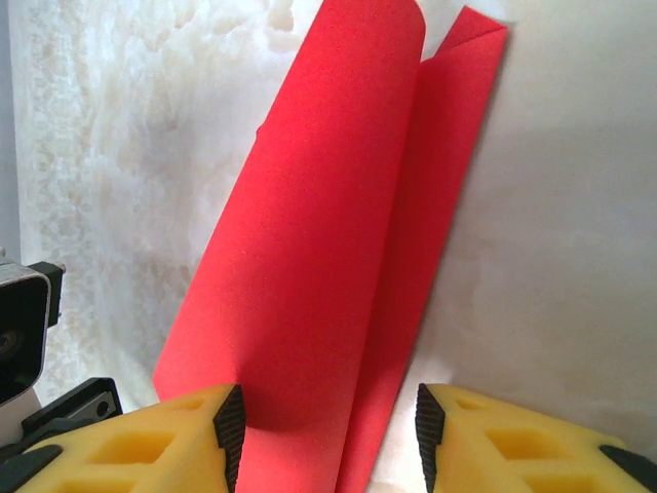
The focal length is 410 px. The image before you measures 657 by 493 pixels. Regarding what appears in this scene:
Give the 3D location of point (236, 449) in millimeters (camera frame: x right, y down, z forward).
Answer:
(-20, 44, 89)

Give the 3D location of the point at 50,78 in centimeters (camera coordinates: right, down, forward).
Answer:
(-25.3, -15.7, 36.4)

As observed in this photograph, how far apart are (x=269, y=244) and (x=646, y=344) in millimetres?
72

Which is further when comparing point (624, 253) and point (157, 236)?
point (157, 236)

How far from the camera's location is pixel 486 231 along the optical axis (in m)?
0.086

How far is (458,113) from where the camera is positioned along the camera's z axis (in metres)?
0.086

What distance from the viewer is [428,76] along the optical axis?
0.090m

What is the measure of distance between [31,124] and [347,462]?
1.667 ft

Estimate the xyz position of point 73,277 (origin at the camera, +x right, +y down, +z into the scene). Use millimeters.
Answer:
(-220, 23, 345)

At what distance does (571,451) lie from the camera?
0.062 metres

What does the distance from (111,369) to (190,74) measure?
21.3 centimetres

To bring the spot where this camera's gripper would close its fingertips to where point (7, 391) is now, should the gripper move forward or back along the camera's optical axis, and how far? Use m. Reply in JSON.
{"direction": "forward", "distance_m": 0.031}

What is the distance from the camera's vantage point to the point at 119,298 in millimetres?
260

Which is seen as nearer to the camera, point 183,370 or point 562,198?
point 562,198

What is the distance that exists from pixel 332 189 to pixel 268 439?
64 mm

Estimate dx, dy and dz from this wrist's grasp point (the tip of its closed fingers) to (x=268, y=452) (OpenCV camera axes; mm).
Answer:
(-16, 16, 9)

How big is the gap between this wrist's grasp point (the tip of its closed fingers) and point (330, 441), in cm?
1.6

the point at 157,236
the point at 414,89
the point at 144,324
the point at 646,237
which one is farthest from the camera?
the point at 144,324

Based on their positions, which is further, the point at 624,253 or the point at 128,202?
the point at 128,202

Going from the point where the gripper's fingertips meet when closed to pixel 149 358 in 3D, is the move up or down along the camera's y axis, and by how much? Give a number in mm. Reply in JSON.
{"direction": "down", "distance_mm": 26}

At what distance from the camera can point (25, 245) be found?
520mm

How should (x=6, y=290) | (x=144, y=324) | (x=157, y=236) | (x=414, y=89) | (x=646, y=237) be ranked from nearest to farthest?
(x=646, y=237)
(x=414, y=89)
(x=6, y=290)
(x=157, y=236)
(x=144, y=324)

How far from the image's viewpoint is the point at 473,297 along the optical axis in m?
0.089

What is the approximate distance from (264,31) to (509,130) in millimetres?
94

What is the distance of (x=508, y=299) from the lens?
8.3cm

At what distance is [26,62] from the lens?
43.9 centimetres
